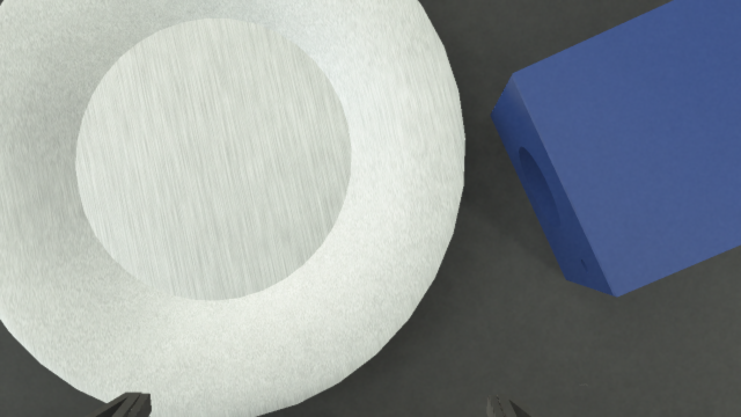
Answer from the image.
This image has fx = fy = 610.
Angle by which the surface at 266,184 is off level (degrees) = 0
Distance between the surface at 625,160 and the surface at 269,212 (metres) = 0.123
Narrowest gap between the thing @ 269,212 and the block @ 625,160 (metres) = 0.011
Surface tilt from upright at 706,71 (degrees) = 90
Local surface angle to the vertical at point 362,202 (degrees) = 67
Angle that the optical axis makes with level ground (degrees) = 84
